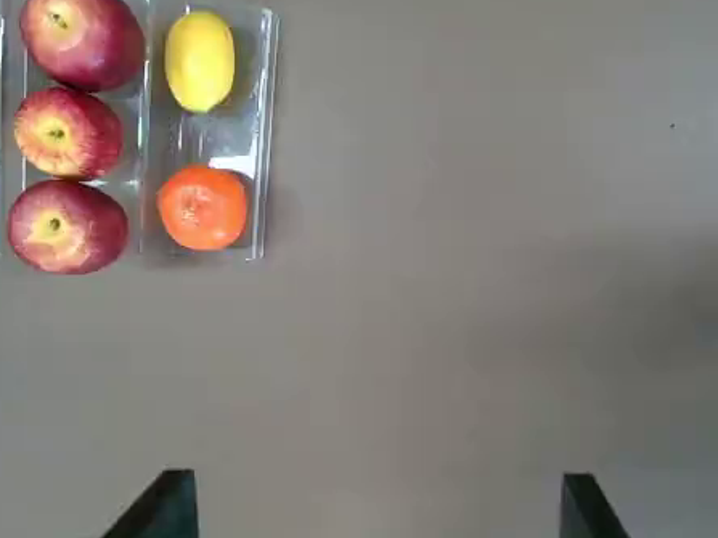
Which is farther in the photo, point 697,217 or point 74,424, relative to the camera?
point 74,424

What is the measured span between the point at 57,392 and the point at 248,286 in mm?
231

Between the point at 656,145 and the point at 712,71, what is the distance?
0.284 ft

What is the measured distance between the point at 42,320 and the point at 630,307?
1.949ft

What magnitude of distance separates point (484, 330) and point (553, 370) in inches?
3.25

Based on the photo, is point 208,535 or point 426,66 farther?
point 208,535

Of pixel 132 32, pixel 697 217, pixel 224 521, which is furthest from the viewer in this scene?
pixel 224 521

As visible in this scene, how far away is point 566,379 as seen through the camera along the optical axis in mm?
617

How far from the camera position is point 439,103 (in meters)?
0.596

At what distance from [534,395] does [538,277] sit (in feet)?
0.403

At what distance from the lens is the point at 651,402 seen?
612 mm

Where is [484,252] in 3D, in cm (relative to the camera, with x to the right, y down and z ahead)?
(12.5, -1.6, 61.0)

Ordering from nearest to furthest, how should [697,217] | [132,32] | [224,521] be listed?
[132,32] < [697,217] < [224,521]

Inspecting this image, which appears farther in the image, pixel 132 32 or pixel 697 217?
pixel 697 217

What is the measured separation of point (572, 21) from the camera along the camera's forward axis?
22.68 inches

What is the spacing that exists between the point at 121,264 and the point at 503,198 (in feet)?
1.262

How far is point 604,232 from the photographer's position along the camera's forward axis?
1.958 ft

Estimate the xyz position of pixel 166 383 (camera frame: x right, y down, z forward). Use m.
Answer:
(-0.195, 0.117, 0.655)

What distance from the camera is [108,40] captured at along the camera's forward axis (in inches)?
19.27

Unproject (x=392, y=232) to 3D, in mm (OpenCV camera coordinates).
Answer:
(35, -36, 615)

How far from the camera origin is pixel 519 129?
23.32 inches

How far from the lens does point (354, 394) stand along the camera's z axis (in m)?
0.639

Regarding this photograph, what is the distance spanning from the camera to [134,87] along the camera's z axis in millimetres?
598
